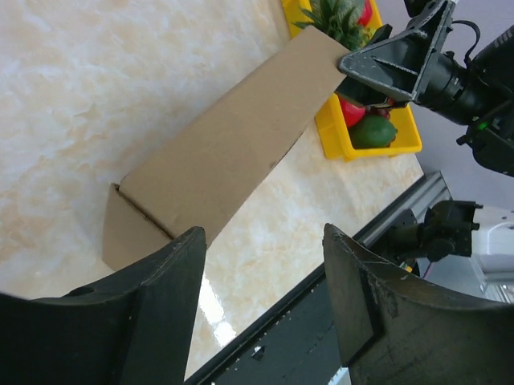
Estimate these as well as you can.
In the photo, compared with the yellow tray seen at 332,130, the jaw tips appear lower.
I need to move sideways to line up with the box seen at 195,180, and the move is 43 mm to the left.
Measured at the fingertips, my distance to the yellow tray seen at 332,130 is 409 mm.
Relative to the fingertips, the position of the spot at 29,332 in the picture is lower.
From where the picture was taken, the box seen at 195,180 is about 199 mm away.
